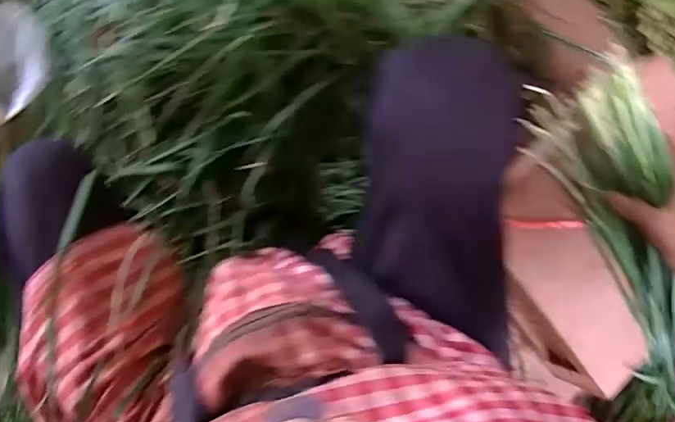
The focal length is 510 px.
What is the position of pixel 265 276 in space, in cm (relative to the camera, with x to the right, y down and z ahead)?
(-5.0, 4.5, 35.2)

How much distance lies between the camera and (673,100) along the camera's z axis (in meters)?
0.534

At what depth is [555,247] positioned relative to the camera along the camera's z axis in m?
0.522

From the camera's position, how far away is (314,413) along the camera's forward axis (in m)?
0.230

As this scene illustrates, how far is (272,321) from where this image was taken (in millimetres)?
308

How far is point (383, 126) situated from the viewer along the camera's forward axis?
36.3cm

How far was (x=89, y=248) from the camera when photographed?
14.31 inches

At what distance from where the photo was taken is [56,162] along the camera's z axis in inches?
14.01

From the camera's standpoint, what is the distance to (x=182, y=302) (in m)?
0.423

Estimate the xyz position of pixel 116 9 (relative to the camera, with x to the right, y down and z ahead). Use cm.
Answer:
(-24.9, -22.9, 49.6)

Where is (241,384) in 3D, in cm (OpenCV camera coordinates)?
(-6.2, 10.6, 30.0)

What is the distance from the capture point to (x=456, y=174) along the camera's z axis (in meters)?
0.341
